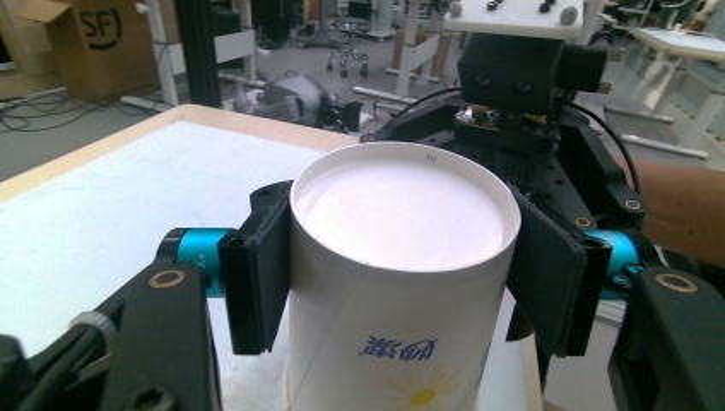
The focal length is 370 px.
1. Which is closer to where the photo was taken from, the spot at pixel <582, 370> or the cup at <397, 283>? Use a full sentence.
Of the two, the spot at pixel <582, 370> and the cup at <397, 283>, the one nearest the camera is the cup at <397, 283>.
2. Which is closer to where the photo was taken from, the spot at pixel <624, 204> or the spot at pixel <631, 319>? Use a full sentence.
Of the two, the spot at pixel <624, 204> and the spot at pixel <631, 319>, the one nearest the camera is the spot at pixel <631, 319>.
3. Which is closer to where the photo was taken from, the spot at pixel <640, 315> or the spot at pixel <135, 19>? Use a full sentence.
Of the two, the spot at pixel <640, 315> and the spot at pixel <135, 19>, the one nearest the camera is the spot at pixel <640, 315>.
